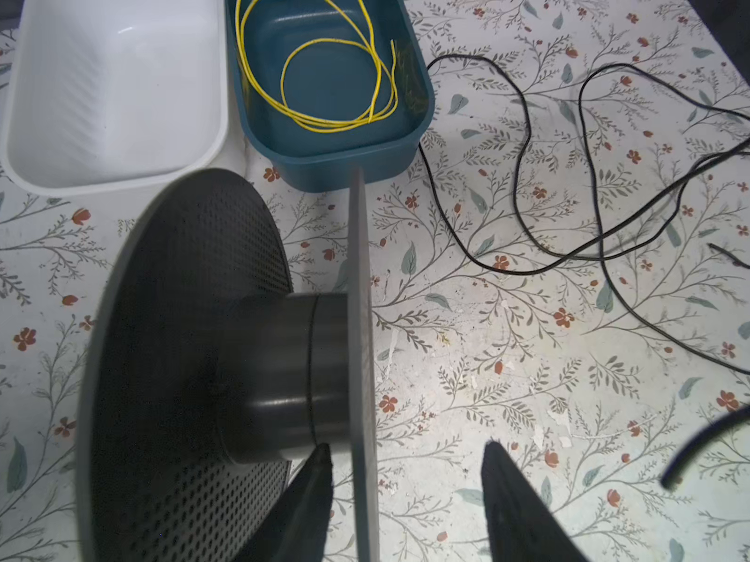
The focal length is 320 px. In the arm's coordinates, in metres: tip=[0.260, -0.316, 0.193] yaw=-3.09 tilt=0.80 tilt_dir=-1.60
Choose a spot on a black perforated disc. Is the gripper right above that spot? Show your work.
Black perforated disc: pixel (167, 504)
Going straight down, the gripper lands at: (386, 421)
Offset right in the image ~ -0.071 m
Offset up in the image ~ -0.009 m
Image right, in the arm's axes = (cos(yaw), sin(yaw)) = (cos(-3.09), sin(-3.09)) = (-0.999, -0.052)
Image up, in the arm's axes = (-sin(yaw), cos(yaw)) = (0.052, -0.999)
Move = offset right * image right + offset up * image up = -0.071 * (-0.999, -0.052) + (-0.009) * (0.052, -0.999) = (0.070, 0.013) m
Target = tip + move = (0.260, -0.316) + (0.070, 0.013) = (0.330, -0.303) m
Length of the move = sqrt(0.070**2 + 0.013**2) = 0.071 m
Lined up (within 0.02 m)? 0.071 >= 0.02, so no
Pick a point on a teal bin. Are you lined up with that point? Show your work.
Teal bin: pixel (329, 83)
Going straight down, the gripper lands at: (386, 421)
Offset right in the image ~ -0.067 m
Offset up in the image ~ 0.327 m
Image right, in the arm's axes = (cos(yaw), sin(yaw)) = (cos(-3.09), sin(-3.09)) = (-0.999, -0.052)
Image up, in the arm's axes = (-sin(yaw), cos(yaw)) = (0.052, -0.999)
Move = offset right * image right + offset up * image up = -0.067 * (-0.999, -0.052) + 0.327 * (0.052, -0.999) = (0.084, -0.323) m
Target = tip + move = (0.260, -0.316) + (0.084, -0.323) = (0.344, -0.639) m
Length of the move = sqrt(0.084**2 + (-0.323)**2) = 0.334 m
Lined up (within 0.02 m)? 0.334 >= 0.02, so no
